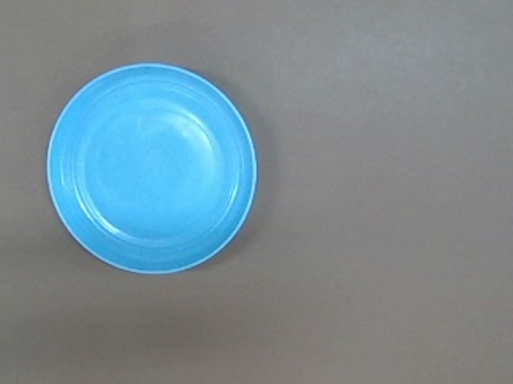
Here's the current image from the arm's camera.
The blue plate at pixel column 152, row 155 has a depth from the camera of 60 cm.
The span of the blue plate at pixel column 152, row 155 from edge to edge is 20 cm.
